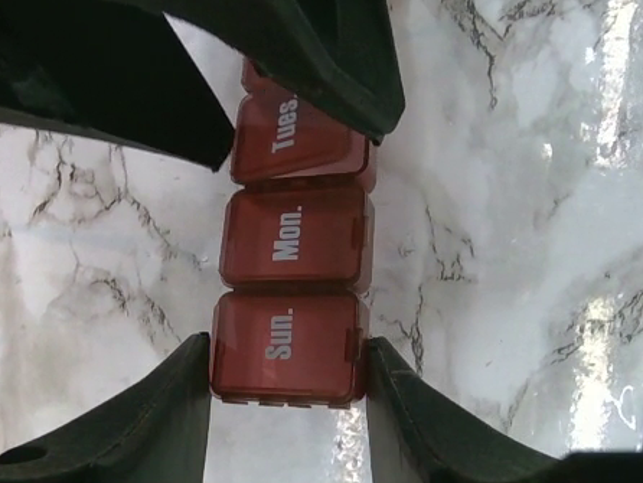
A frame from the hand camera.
deeper object, the point at (335, 144) vs the point at (67, 343) = The point at (67, 343).
the point at (69, 242) depth from viewpoint = 238 mm.
Euclidean distance the point at (316, 248) to the point at (287, 92) = 43 mm.
the point at (434, 270) distance from viewpoint = 204 mm.
the point at (15, 384) z distance from camera = 243 mm.
sensor-to-point at (316, 248) distance = 140 mm.
the point at (287, 92) camera range = 152 mm.
